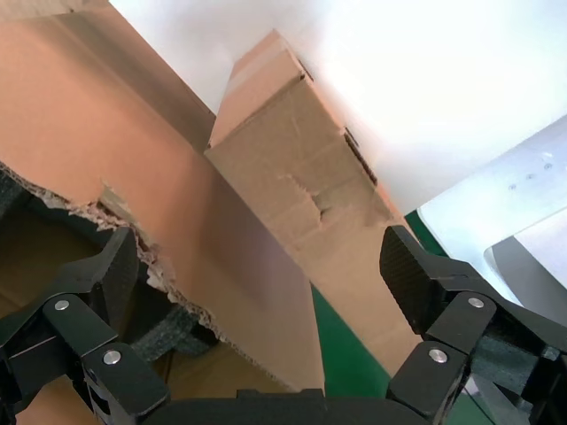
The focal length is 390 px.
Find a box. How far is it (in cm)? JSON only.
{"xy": [283, 154], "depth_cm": 16.7}
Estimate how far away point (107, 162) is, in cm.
29.6
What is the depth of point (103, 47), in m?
0.414
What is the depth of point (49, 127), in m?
0.268
